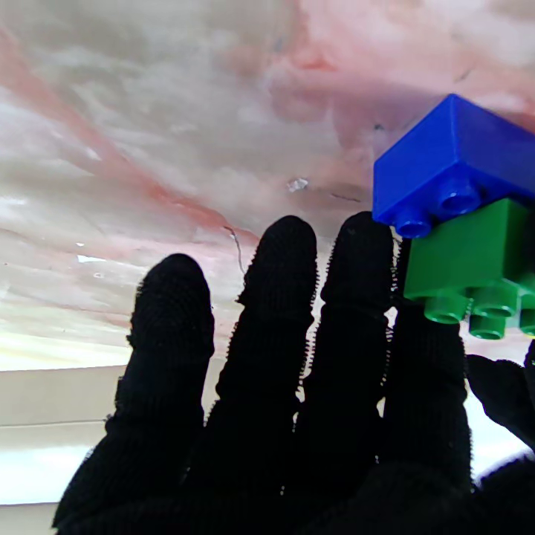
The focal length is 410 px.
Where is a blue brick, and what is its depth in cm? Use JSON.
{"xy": [467, 160], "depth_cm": 8.3}
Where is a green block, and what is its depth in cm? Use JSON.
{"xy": [472, 281], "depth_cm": 8.8}
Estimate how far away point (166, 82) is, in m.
0.096
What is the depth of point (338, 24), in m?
0.080
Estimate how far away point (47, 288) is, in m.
0.269
